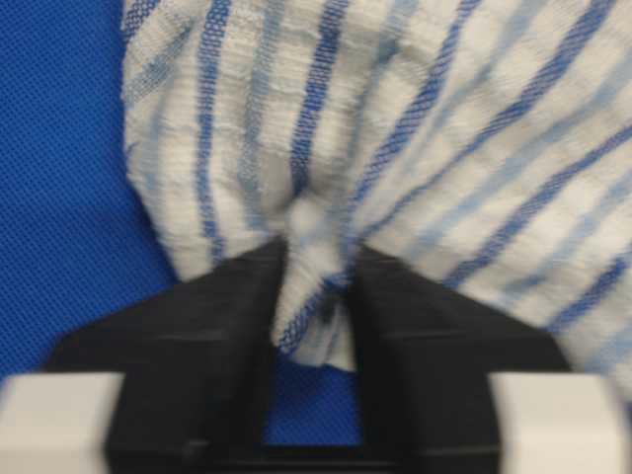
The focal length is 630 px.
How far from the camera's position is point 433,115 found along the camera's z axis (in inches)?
4.83

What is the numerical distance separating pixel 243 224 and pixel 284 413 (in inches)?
1.61

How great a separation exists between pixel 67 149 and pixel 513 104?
0.090 metres

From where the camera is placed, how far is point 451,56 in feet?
0.394

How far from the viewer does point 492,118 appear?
4.93 inches

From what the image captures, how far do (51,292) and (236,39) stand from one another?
0.060 meters

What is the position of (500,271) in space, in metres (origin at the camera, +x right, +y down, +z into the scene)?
(0.039, 0.008, 0.126)

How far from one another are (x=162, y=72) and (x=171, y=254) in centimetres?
3.7

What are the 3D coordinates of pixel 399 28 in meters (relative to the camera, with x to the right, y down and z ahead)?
(0.018, -0.039, 0.119)

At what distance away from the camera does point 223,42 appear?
0.123 meters

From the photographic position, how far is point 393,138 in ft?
0.396

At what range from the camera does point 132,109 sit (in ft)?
0.417

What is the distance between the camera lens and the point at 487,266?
0.124 m

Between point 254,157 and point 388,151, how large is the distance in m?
0.026

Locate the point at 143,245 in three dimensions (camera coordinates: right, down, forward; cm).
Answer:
(-3.3, 0.3, 12.8)

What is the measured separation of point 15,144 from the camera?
128 mm

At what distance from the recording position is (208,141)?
4.94 inches

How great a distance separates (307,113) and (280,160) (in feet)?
0.035
